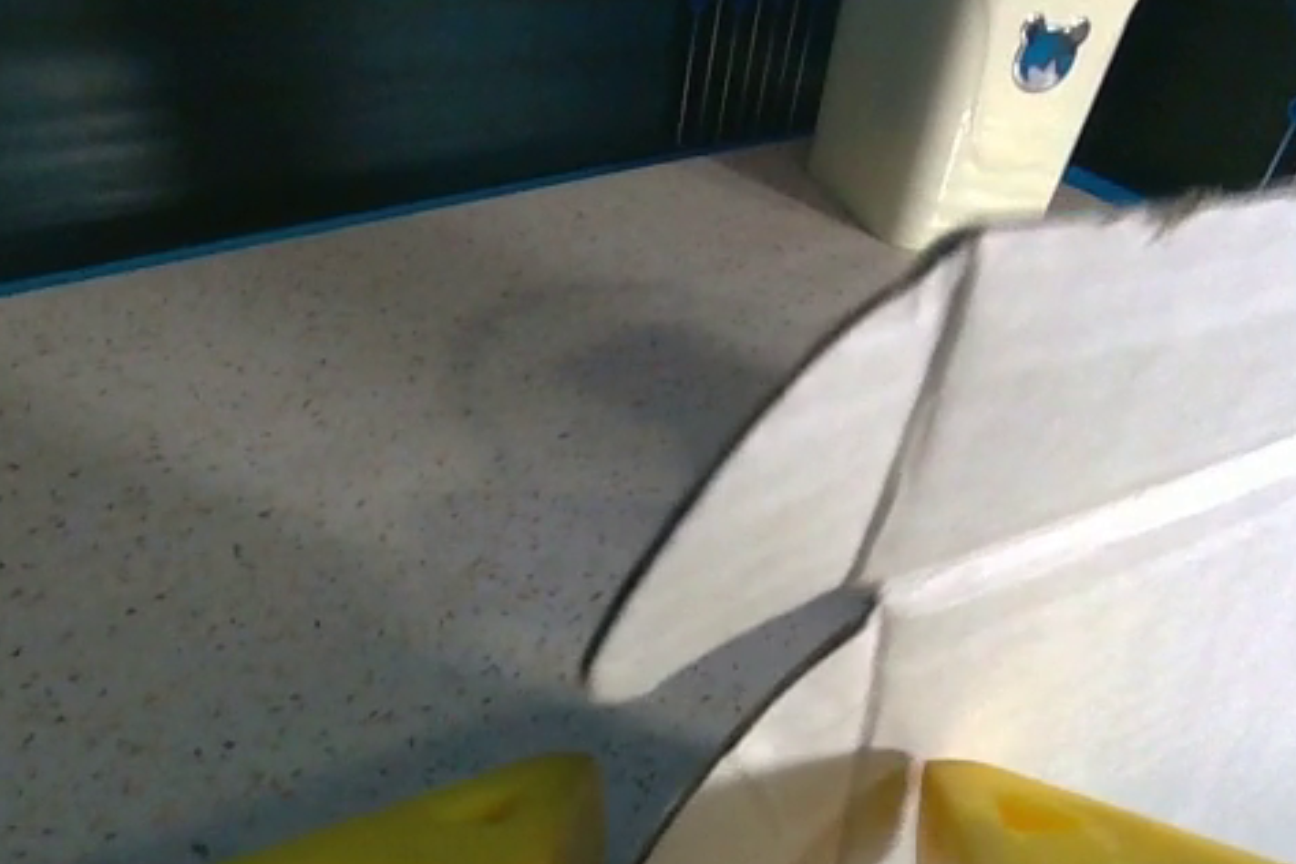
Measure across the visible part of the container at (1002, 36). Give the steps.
Actual size ≈ 15.2 cm
Edge pixels: (841, 16), (1104, 80)
Size in pixels = √((1104 − 841)² + (80 − 16)²) = 271 px
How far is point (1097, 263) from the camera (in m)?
0.07
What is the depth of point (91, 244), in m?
0.46
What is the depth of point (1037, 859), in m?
0.07
